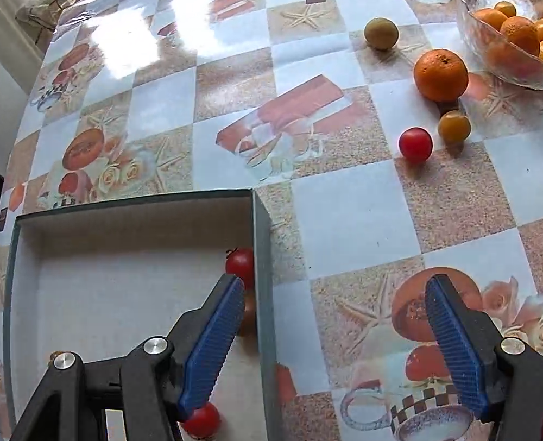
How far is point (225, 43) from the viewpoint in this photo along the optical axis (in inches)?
10.53

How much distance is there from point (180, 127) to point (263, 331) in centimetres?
16.5

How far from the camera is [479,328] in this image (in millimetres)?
77

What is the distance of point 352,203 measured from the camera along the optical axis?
195 millimetres

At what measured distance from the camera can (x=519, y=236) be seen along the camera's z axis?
0.531 feet

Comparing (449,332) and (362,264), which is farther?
(362,264)

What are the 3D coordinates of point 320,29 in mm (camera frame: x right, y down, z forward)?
(37, -162, 250)

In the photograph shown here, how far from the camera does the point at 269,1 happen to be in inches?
11.01

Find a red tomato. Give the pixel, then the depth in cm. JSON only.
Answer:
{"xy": [416, 144], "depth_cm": 18.2}

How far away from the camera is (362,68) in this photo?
227 mm

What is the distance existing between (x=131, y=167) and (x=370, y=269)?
189 mm

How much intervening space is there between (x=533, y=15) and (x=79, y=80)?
475mm

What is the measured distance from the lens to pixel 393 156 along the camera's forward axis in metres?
0.20

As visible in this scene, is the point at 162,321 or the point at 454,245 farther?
the point at 162,321

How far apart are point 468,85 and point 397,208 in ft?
0.34

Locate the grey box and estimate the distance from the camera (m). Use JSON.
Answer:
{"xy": [265, 310], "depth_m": 0.165}

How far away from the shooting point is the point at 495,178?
0.580 feet

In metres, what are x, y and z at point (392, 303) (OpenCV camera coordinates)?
(0.064, 0.046, 0.171)

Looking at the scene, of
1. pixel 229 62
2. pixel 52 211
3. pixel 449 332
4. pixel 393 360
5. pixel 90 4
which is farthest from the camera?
pixel 90 4
